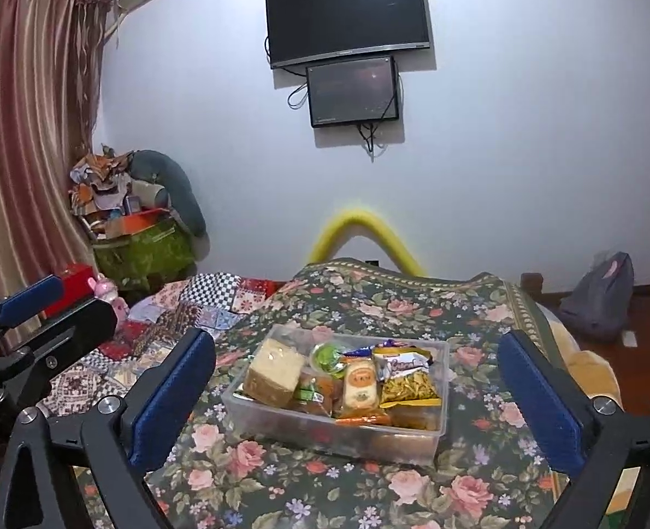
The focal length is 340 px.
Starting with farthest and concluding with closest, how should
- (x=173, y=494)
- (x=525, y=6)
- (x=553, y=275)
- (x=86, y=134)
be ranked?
1. (x=86, y=134)
2. (x=553, y=275)
3. (x=525, y=6)
4. (x=173, y=494)

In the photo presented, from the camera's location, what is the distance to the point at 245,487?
12.57 inches

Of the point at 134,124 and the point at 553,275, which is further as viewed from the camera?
the point at 134,124

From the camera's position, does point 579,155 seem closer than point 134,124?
Yes

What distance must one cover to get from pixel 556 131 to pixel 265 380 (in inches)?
60.69

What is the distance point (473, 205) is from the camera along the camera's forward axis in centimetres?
142.1

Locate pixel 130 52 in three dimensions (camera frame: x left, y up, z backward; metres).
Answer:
(1.284, 1.300, -1.578)

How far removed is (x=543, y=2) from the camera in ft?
3.04

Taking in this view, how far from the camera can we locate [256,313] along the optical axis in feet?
2.43

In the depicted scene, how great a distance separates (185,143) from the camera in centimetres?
169.4

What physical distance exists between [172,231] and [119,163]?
21.93 inches

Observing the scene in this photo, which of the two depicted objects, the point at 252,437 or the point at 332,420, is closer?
the point at 332,420

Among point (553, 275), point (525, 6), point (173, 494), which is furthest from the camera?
point (553, 275)

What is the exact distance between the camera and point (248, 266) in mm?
1880

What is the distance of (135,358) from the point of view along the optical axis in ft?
2.91

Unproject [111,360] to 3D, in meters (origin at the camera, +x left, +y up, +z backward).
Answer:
(0.660, -0.304, -0.862)

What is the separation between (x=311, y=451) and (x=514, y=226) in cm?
143.2

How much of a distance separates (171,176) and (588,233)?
7.145ft

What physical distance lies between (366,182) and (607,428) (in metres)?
1.53

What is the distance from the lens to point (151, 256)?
158.4cm

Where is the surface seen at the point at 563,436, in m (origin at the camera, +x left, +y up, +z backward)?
(-0.061, -0.047, -0.064)

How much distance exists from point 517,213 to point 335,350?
1316 millimetres

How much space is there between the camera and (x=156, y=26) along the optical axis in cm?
147.3
